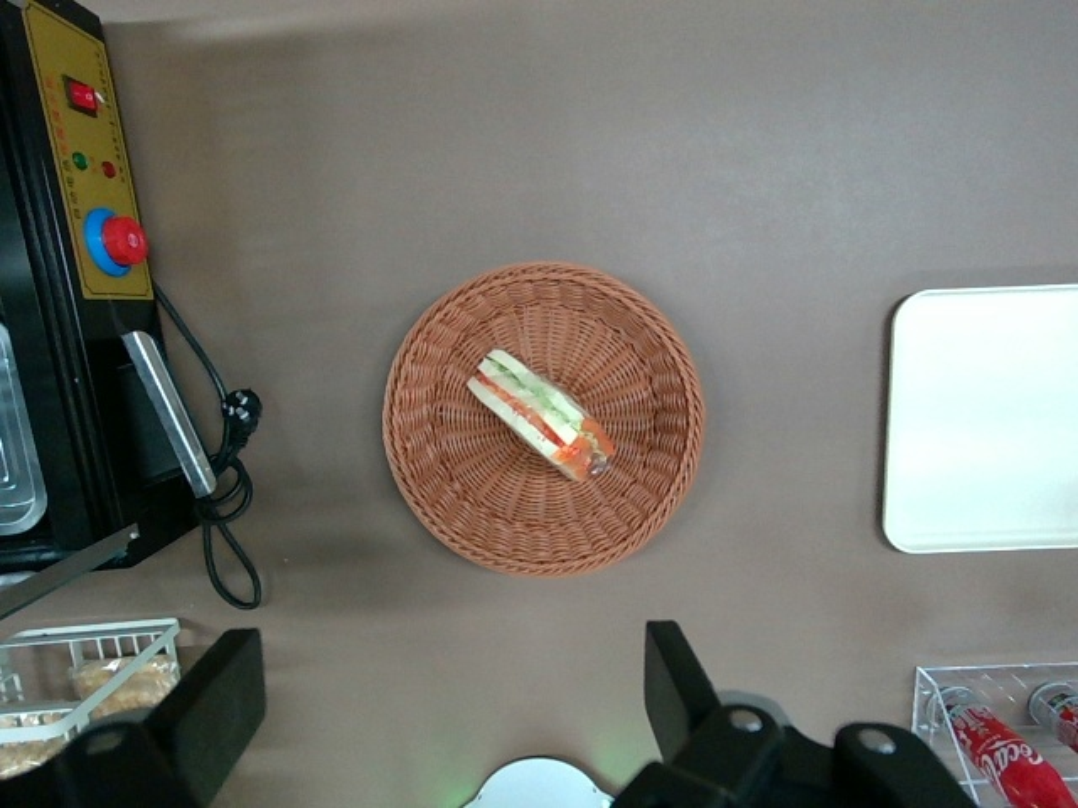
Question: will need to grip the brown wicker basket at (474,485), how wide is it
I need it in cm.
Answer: 29.4

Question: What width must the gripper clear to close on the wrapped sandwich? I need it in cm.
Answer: 5.3

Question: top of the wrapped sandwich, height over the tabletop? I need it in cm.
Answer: 12.4

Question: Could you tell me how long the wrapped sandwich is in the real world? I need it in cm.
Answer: 15.6

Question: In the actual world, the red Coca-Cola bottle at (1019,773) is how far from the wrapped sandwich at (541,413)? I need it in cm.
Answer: 54.1

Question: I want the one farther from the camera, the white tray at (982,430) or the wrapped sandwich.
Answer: white tray

